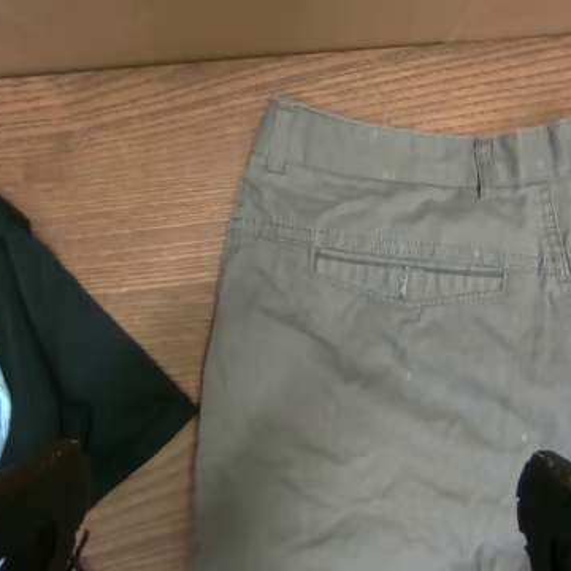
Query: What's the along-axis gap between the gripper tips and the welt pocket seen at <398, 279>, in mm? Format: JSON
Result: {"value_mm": 263}
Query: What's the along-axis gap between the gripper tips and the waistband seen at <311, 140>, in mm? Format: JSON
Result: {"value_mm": 318}
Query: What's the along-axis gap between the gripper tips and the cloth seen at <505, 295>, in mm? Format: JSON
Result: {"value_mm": 260}
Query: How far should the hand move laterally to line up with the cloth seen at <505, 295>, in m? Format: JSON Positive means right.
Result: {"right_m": 0.142}
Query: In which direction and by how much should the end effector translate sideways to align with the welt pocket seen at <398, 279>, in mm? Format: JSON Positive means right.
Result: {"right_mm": 65}
